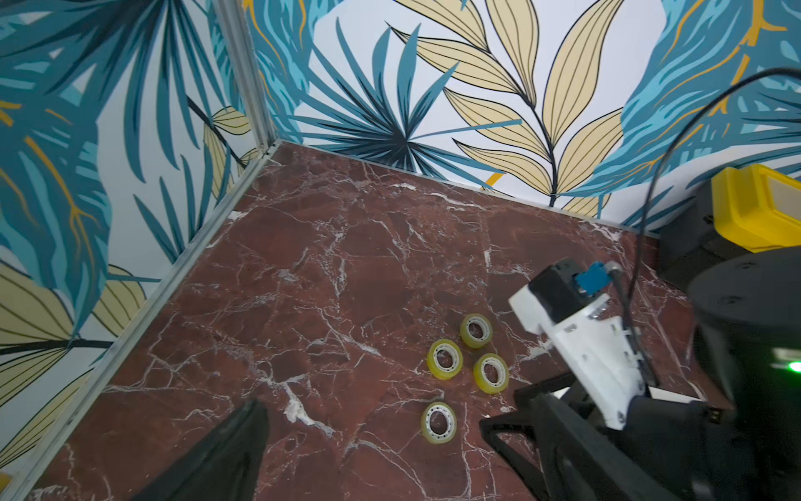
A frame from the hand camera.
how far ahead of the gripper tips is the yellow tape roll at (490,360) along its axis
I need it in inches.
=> roughly 9.0 inches
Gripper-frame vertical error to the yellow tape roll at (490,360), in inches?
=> 8.9 inches down
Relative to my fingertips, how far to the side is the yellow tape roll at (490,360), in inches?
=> 5.1 inches right
